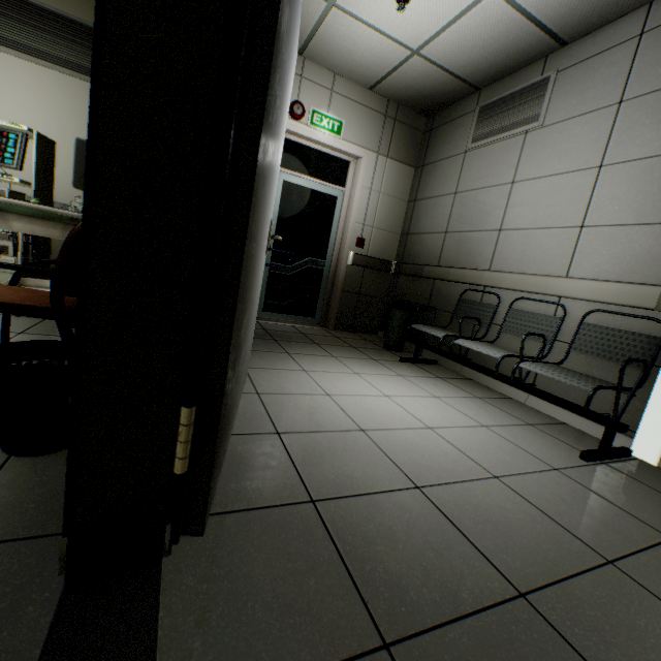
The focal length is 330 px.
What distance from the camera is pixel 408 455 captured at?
1.70m

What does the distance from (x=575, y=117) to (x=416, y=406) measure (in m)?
2.95

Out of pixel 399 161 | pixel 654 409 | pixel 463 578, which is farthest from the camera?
pixel 399 161

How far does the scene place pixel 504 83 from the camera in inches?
144

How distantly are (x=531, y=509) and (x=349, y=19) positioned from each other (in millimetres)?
4314

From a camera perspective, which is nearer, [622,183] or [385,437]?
[385,437]

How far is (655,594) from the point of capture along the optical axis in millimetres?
1109

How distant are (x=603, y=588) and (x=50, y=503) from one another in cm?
179

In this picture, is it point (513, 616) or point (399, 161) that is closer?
point (513, 616)

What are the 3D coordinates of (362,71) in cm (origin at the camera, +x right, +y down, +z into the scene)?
(39, -317, 405)

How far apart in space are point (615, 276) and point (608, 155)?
3.31 feet

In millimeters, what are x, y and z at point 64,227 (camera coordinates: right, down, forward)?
(-1699, -656, 2111)

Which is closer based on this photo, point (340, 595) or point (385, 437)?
point (340, 595)

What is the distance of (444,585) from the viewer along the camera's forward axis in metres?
0.99

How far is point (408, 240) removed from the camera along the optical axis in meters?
4.94

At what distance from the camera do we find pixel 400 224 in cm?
510

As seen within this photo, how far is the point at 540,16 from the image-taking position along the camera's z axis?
281cm

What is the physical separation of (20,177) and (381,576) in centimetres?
454

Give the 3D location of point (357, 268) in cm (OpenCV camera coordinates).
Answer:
(41, -94, 498)

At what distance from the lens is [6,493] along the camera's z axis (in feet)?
3.30

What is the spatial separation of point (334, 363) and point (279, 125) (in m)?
2.18

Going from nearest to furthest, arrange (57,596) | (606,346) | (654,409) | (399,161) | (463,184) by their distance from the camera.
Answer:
(57,596), (654,409), (606,346), (463,184), (399,161)

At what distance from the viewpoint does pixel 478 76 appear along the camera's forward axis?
3.73m
